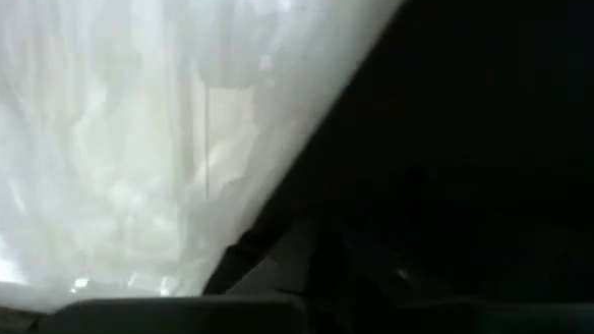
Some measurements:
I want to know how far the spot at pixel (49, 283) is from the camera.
roughly 19.0 centimetres
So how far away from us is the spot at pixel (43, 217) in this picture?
roughly 15.9 centimetres
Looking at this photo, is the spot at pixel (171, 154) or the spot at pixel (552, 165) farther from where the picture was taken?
the spot at pixel (171, 154)
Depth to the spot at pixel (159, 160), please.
roughly 13.6 centimetres
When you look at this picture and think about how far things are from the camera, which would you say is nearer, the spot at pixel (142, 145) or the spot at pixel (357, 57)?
the spot at pixel (357, 57)
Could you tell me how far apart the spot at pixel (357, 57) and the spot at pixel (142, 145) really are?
roughly 9.0 centimetres
